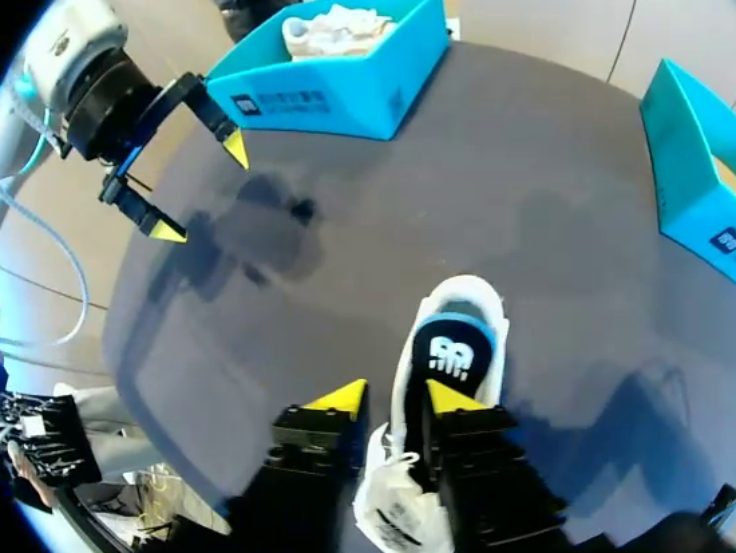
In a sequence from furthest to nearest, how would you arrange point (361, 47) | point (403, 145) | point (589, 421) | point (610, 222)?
1. point (361, 47)
2. point (403, 145)
3. point (610, 222)
4. point (589, 421)

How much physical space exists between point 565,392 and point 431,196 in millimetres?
274

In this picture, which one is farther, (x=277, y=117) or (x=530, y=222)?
(x=277, y=117)

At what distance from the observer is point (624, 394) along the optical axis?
0.641ft

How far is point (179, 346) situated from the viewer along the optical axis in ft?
1.236

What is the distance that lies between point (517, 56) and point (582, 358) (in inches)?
21.09

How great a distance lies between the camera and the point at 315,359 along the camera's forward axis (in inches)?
12.14

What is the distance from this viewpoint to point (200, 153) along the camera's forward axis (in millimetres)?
509

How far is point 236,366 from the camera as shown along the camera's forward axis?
1.101 ft

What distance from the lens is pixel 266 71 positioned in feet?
0.962

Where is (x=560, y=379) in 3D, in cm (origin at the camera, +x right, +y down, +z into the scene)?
(19.6, 10.8, 22.8)

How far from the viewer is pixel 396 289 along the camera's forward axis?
304 mm

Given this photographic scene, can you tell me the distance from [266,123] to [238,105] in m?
0.067

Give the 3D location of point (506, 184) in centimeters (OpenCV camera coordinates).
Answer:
(16.7, -11.4, 30.1)

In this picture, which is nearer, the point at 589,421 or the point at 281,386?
the point at 589,421

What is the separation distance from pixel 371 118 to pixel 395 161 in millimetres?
68

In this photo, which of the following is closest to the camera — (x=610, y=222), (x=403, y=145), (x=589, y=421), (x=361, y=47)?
(x=589, y=421)

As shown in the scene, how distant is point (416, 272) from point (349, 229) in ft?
0.326

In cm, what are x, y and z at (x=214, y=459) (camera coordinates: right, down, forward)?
(-23.8, 26.9, 30.9)

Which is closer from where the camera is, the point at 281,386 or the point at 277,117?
the point at 281,386

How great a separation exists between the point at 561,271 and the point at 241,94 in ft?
1.729

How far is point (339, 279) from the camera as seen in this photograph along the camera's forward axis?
1.071ft

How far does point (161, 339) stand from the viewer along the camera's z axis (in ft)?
1.302
